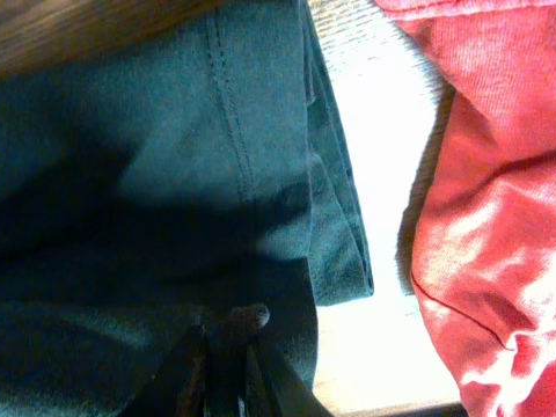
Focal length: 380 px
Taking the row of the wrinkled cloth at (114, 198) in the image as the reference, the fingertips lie below it.
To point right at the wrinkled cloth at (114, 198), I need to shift 44 mm to the left and 13 mm up.
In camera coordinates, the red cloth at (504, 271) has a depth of 145 mm.
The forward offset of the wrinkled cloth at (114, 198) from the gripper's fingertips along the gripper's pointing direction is 65 mm.
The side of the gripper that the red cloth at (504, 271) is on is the right.
